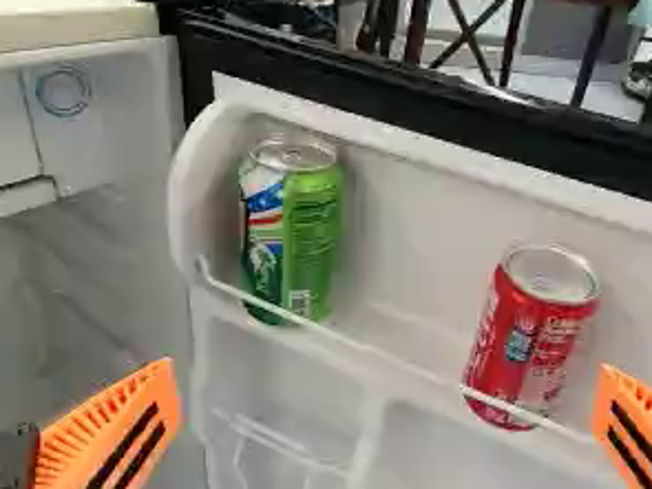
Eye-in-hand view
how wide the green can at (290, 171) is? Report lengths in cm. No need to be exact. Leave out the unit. 6
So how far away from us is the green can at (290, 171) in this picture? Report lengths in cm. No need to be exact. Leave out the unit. 30
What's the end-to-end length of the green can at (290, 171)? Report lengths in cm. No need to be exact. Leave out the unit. 12
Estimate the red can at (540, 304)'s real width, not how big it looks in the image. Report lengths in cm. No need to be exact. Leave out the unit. 5
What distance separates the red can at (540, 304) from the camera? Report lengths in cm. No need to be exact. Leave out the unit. 27
